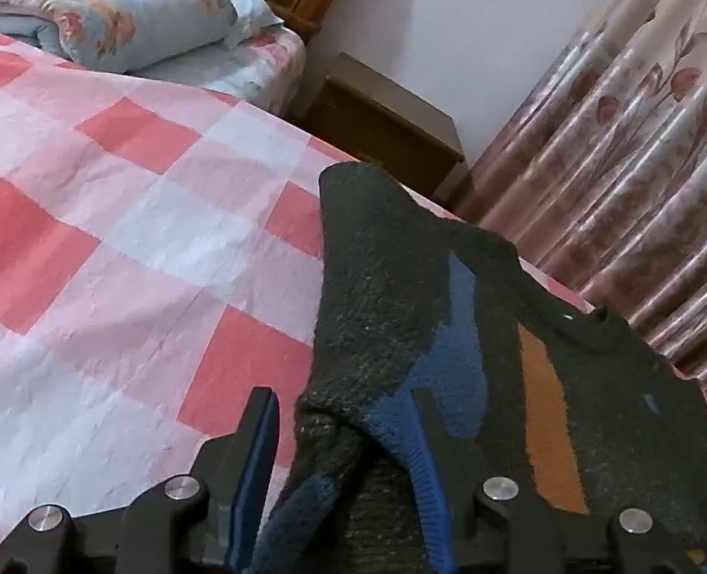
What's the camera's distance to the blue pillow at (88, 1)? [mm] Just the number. 485
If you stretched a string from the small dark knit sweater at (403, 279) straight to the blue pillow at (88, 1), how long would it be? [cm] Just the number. 63.8
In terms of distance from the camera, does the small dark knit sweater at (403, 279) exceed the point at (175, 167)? no
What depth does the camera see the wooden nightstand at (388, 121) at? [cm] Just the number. 128.5
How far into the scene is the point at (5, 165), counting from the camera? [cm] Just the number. 15.6
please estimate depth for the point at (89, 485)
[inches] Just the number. 4.2
